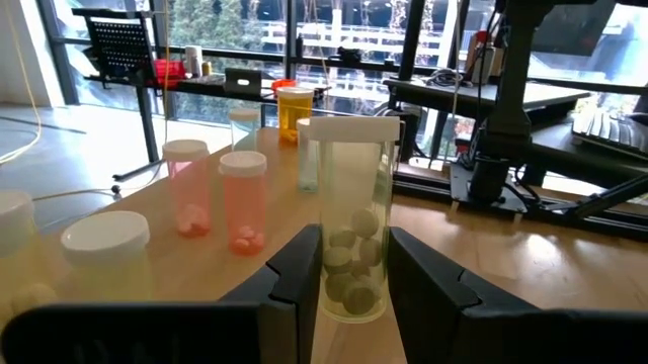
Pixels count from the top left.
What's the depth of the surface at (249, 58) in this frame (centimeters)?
roughly 352.2 cm
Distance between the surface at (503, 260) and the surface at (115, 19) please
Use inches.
roughly 116.7 in
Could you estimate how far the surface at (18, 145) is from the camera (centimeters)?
roughly 315.7 cm
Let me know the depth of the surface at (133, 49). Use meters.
roughly 2.458 m
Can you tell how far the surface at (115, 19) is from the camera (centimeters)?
roughly 239.8 cm
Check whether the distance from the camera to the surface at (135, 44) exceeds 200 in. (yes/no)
no
